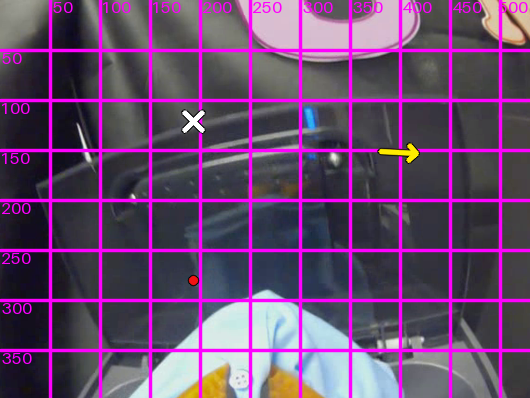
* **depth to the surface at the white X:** 0.447 m
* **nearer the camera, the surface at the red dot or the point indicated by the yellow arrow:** The point indicated by the yellow arrow
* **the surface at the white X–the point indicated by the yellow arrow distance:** 0.348 m
